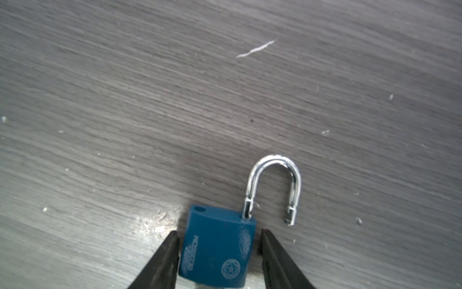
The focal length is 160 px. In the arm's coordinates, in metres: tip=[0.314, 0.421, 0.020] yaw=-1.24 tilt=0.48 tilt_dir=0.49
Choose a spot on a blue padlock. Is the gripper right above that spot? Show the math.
Blue padlock: at (220, 230)
Spot straight below the gripper: (219, 238)
Gap right in the image ~ 0.001 m
Gap up in the image ~ 0.010 m
Image right, in the arm's axes = (cos(yaw), sin(yaw)) = (cos(-1.24), sin(-1.24)) = (0.325, -0.946)
Image up, in the arm's axes = (-sin(yaw), cos(yaw)) = (0.946, 0.325)
Move = gap right * image right + gap up * image up = 0.001 * (0.325, -0.946) + 0.010 * (0.946, 0.325) = (0.010, 0.002) m
New position = tip + move = (0.314, 0.421) + (0.010, 0.002) = (0.324, 0.423) m
Length of the move = sqrt(0.010**2 + 0.002**2) = 0.010 m
Lined up (within 0.02 m)? 0.010 < 0.02, so yes
